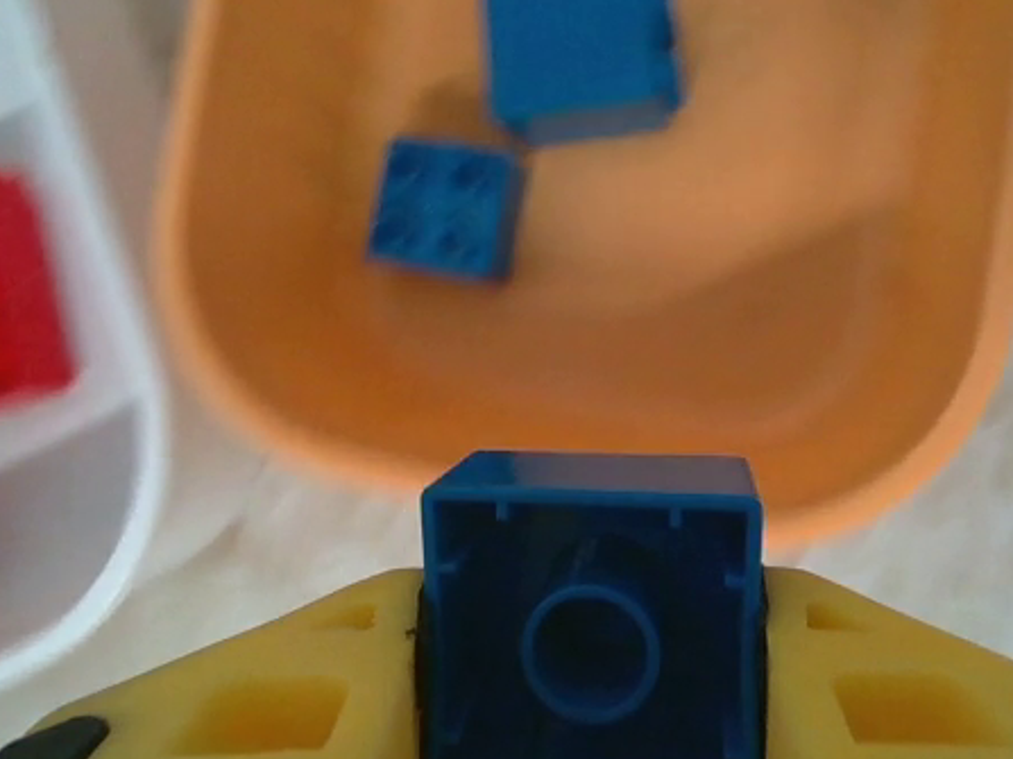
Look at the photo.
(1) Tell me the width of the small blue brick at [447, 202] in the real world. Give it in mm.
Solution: Just about 34mm.
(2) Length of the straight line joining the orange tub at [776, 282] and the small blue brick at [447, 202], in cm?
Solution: I'd say 8.2cm.
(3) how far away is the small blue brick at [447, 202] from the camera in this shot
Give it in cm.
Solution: I'd estimate 21.5cm.
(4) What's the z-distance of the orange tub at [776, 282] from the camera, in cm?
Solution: It's about 21.9cm away.
